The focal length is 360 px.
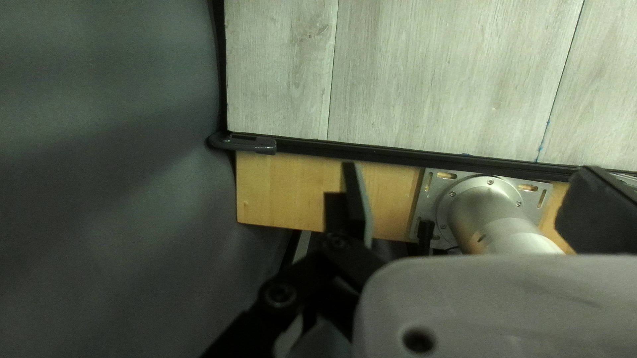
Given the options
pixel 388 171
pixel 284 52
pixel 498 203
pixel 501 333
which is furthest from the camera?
pixel 388 171

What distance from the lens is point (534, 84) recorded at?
48.4 centimetres

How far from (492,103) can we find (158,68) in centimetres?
43.3

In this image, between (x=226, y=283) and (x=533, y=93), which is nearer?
(x=533, y=93)

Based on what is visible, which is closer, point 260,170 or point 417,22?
point 417,22

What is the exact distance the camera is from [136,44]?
14.03 inches

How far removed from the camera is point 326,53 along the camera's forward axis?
0.502 metres

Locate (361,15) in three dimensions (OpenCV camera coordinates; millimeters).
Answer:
(61, -219, 480)

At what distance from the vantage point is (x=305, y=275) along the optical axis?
4.01 inches

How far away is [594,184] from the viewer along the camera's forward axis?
0.131 m

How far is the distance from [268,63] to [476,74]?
0.951 feet

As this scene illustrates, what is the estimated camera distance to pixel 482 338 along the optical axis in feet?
0.212

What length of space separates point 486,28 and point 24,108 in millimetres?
501

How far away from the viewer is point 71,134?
0.285 meters

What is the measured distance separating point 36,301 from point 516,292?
31.4cm

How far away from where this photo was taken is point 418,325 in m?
0.069

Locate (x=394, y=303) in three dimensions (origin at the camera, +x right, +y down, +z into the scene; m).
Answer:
(0.016, 0.025, 0.072)

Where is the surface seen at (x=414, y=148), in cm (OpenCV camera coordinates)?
(14.7, -4.5, 53.3)

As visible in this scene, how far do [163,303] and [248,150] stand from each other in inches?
9.23

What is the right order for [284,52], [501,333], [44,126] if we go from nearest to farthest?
[501,333]
[44,126]
[284,52]

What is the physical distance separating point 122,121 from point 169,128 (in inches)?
3.07

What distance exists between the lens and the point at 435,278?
7.6cm
